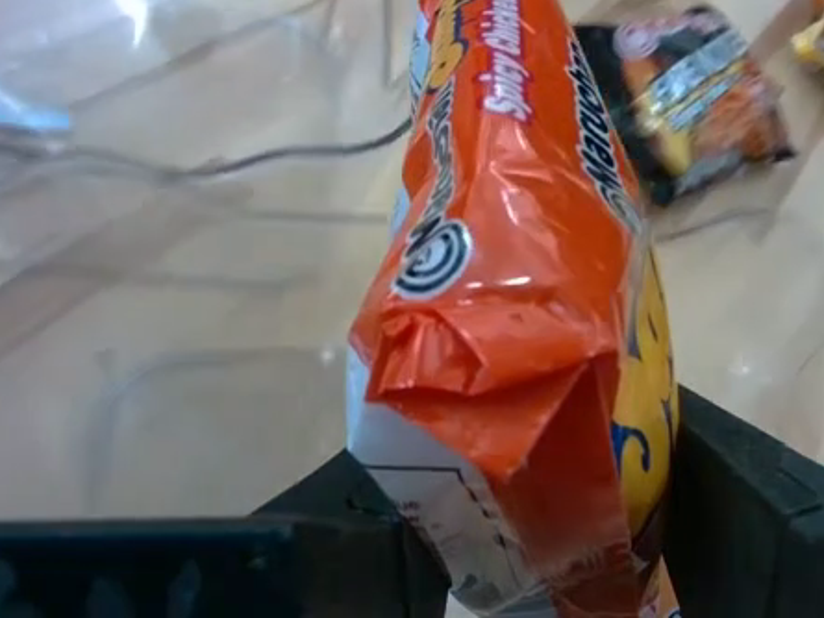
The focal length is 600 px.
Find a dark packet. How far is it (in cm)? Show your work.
Position in the image: (689, 93)
Opposite edges: (661, 17), (721, 179)
Apparent size = √((721 - 661)² + (179 - 17)²) = 173 px
Actual size ≈ 9.8 cm
Depth = focal length · actual size / apparent size = 600 · 9.8 / 173 = 34.0 cm
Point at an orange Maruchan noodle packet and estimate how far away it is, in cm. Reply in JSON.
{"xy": [513, 413], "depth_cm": 5.5}
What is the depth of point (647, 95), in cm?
32.3
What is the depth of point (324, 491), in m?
0.063
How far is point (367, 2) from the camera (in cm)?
32.1
